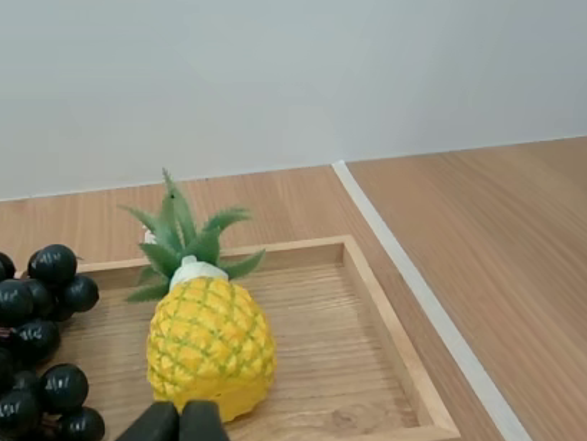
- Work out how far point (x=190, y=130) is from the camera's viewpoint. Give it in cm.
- 46.3cm, roughly.
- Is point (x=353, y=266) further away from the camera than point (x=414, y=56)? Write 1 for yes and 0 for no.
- 0
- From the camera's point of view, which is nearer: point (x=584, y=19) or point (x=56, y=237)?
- I'd say point (x=56, y=237).
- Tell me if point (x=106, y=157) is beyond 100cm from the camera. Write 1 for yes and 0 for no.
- 0
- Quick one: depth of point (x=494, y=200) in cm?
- Looks like 44.5cm.
